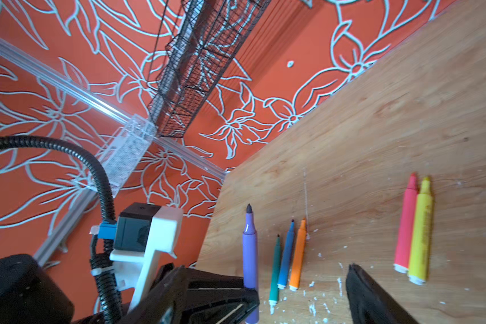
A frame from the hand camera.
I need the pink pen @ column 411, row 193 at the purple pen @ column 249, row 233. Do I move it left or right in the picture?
left
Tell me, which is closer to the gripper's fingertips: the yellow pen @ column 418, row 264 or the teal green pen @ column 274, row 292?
yellow pen
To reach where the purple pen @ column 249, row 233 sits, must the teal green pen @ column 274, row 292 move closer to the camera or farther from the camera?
closer
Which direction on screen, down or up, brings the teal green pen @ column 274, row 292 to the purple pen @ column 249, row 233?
up
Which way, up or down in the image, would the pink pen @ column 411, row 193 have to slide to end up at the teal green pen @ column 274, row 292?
down
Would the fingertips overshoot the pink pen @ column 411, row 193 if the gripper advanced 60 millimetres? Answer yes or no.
No
